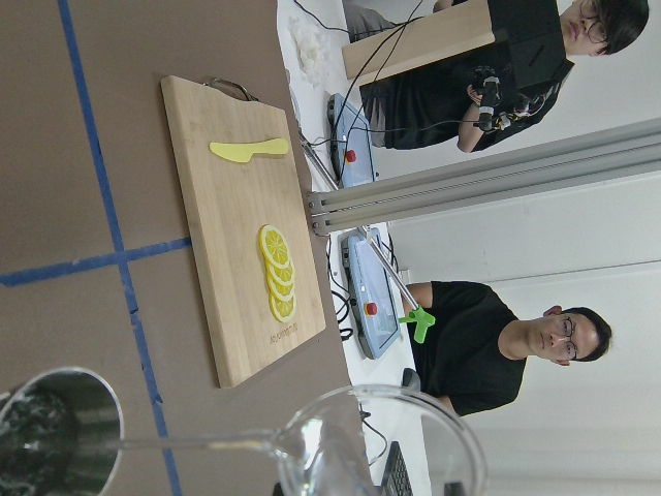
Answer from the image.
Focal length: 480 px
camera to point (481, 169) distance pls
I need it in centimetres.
About 63.9 centimetres.
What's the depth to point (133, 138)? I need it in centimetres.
About 45.3 centimetres.
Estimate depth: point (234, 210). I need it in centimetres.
About 55.1 centimetres.
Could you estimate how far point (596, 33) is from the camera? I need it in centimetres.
About 133.2 centimetres.
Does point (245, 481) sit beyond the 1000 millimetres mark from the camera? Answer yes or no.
No.
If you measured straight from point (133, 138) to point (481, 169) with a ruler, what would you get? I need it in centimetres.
About 43.0 centimetres.
